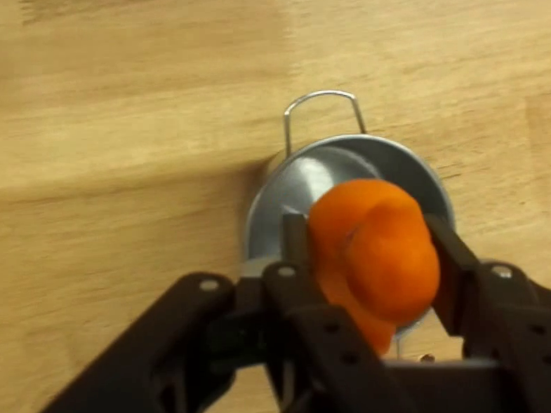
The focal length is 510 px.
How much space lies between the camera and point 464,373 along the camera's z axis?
0.10 metres

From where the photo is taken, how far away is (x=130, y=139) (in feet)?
0.88

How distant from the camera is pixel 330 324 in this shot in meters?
0.10

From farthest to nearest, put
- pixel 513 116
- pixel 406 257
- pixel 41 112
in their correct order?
pixel 513 116
pixel 41 112
pixel 406 257

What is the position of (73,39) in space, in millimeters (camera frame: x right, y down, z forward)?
(-103, -85, 258)

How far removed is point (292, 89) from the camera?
10.87 inches

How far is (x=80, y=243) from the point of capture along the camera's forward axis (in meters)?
0.27

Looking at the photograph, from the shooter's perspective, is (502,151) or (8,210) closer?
(8,210)

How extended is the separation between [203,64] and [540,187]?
0.21m

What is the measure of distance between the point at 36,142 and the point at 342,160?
0.513 feet

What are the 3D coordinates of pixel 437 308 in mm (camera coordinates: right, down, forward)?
(47, 30, 150)

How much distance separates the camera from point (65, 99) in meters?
0.26

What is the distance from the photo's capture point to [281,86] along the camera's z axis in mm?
275

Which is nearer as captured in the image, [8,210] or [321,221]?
[321,221]

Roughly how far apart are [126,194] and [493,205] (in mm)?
207

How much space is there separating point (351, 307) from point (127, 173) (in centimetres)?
16.9

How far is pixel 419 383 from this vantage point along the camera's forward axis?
0.09 meters

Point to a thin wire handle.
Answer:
(314,94)
